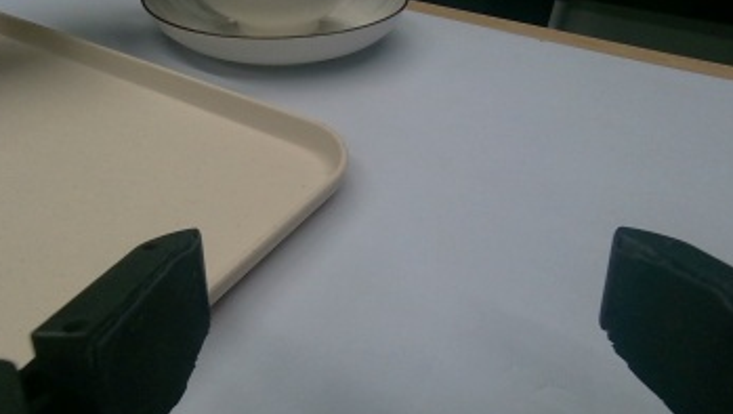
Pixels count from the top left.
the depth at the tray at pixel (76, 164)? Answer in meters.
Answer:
Roughly 0.200 meters.
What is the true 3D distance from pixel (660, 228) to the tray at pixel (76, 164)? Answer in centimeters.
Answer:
About 25.3 centimeters.
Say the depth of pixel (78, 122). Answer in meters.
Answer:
Close to 0.226 meters.
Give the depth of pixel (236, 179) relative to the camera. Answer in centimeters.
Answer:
It's roughly 19.7 centimeters from the lens.
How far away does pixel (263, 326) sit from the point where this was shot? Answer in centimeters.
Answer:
About 14.4 centimeters.
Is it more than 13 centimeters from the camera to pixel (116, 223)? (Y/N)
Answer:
Y.
